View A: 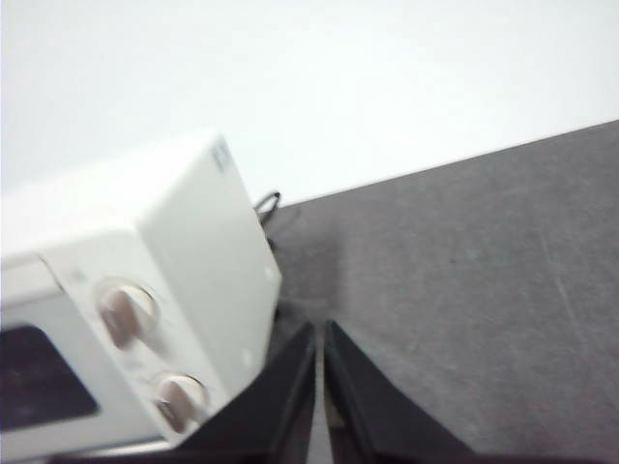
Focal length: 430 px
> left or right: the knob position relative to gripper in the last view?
Left.
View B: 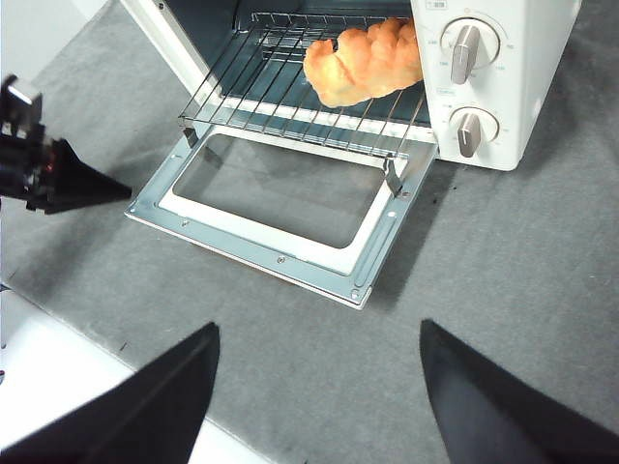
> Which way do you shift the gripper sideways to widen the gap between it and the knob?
Left.
